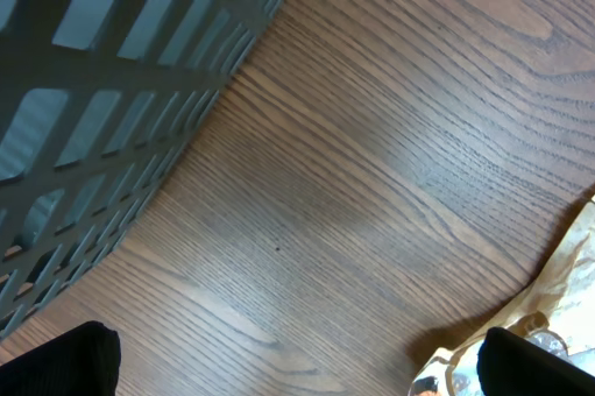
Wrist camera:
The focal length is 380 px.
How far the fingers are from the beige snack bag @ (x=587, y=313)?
The beige snack bag is 9.0 in away.

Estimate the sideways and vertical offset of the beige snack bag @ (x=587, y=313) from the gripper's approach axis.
Go 7.2 in to the right and 3.4 in down.

